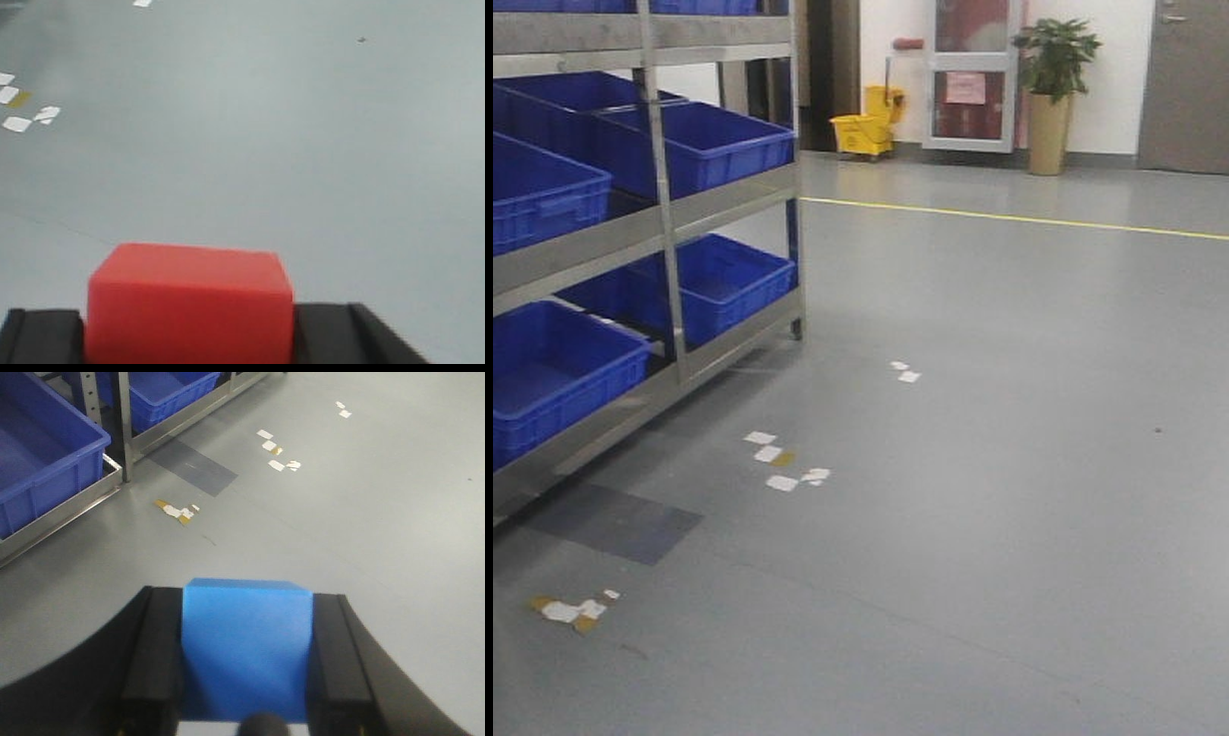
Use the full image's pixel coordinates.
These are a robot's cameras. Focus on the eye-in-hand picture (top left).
### does the red block at <188, 360> sit further than 0.3 m away from the lens
Return a boolean.
false

### Is the surface at <119, 90> less than 0.8 m from the camera? Return a boolean.
false

### Does the surface at <399, 88> sit beyond the 0.8 m mark from the camera? Return a boolean.
true

